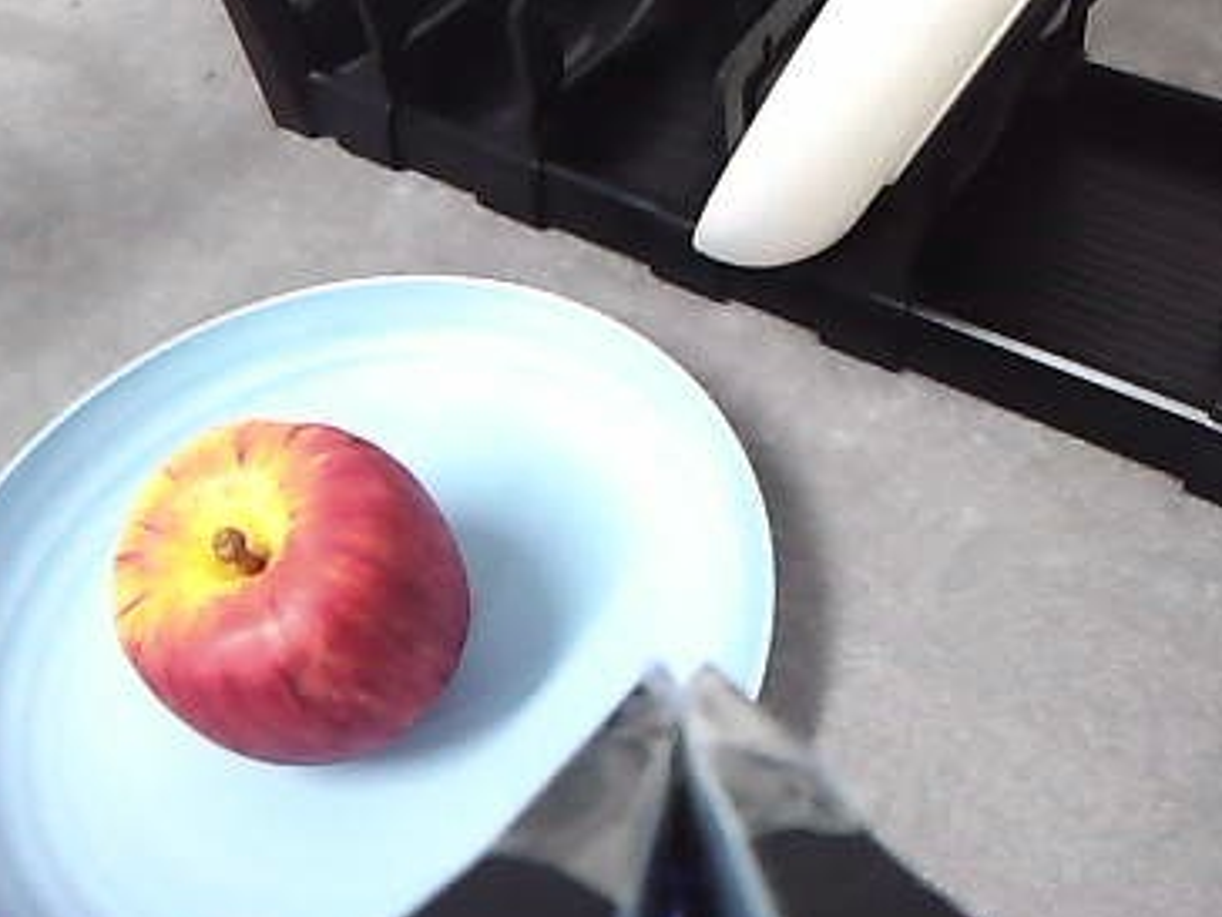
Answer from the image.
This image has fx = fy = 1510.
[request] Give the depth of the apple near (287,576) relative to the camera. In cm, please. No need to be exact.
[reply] 30 centimetres or so.
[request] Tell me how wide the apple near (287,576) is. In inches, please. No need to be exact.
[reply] It measures about 3 inches.
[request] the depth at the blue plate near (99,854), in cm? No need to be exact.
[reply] Roughly 33 centimetres from the viewpoint.
